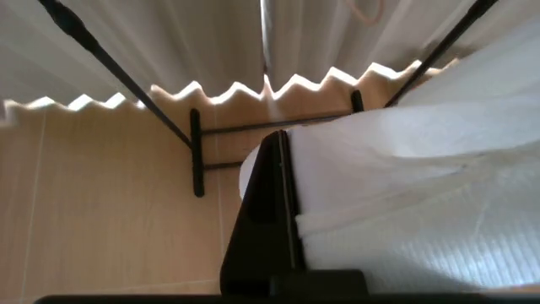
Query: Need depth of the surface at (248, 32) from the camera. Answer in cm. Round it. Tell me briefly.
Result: The surface at (248, 32) sits 91 centimetres from the camera.
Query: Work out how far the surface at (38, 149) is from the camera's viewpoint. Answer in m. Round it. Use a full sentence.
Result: From the viewpoint of this photo, the surface at (38, 149) is 1.27 metres away.
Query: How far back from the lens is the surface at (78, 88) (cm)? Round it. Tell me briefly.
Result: The surface at (78, 88) sits 116 centimetres from the camera.
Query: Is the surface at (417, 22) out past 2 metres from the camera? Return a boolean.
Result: False
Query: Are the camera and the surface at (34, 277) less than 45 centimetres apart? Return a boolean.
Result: False
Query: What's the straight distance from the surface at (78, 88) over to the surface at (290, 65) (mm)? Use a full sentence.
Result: The surface at (78, 88) and the surface at (290, 65) are 907 millimetres apart.
